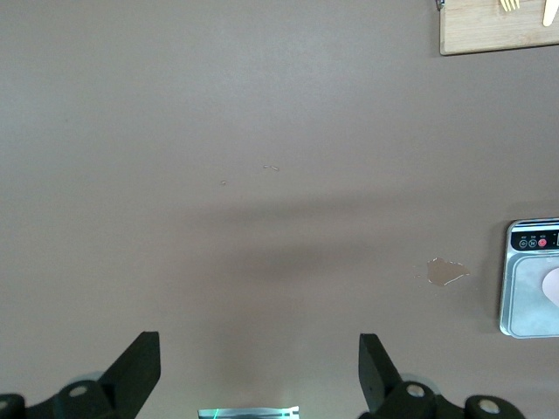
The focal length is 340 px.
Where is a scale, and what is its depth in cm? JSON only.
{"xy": [530, 275], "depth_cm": 52.8}
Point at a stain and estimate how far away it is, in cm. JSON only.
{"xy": [443, 272], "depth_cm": 56.7}
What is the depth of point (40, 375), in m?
0.642
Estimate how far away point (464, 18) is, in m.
0.465
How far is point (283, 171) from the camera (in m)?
0.533
